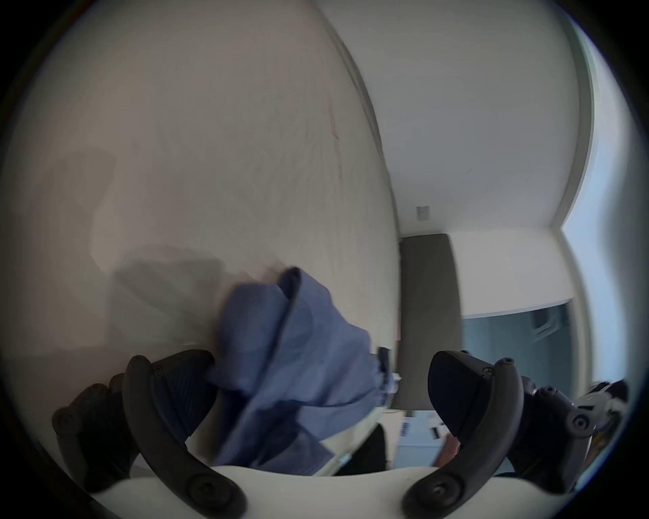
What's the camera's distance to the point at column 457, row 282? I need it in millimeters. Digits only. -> 1304
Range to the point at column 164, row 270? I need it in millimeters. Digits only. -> 66
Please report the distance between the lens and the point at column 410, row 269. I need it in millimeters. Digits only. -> 1529
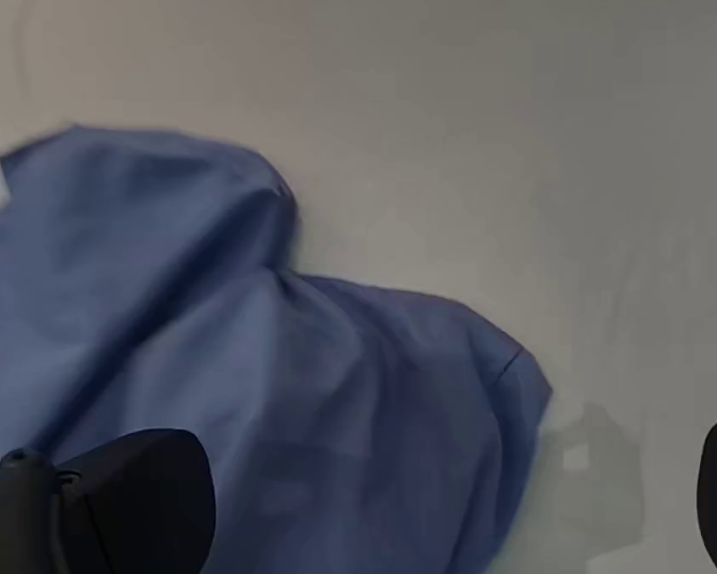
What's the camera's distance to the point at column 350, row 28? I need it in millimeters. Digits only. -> 368
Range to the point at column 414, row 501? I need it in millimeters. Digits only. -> 175
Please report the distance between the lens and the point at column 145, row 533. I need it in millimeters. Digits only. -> 87
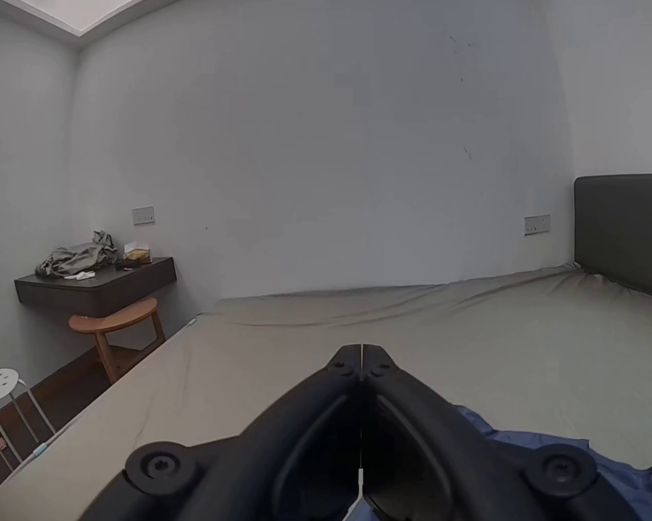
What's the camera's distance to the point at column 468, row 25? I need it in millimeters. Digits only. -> 1074
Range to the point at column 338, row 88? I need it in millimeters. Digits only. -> 1242
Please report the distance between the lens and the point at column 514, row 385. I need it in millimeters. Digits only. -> 587
